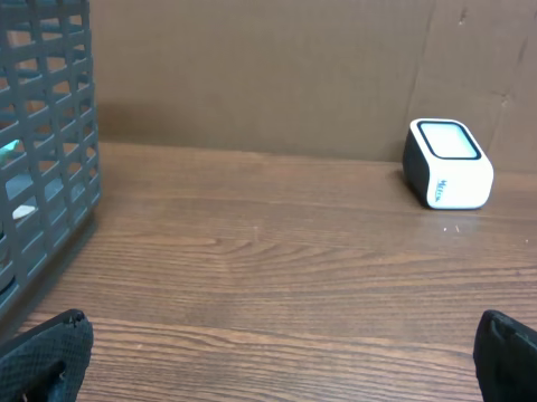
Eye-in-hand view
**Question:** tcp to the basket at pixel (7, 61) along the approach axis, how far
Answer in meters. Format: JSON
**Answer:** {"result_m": 0.171}

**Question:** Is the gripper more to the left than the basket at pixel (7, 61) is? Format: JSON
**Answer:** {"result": false}

